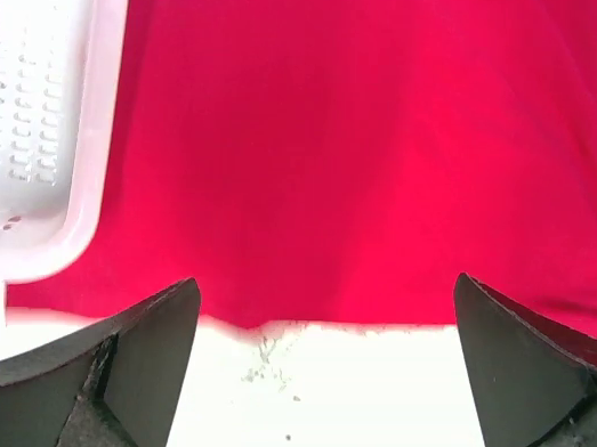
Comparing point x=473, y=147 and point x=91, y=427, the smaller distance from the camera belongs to point x=91, y=427.
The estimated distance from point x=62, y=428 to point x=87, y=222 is 0.174 m.
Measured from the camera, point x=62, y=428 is 0.076 m away.
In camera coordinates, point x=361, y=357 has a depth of 0.383 m.
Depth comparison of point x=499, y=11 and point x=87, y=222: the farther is point x=499, y=11.
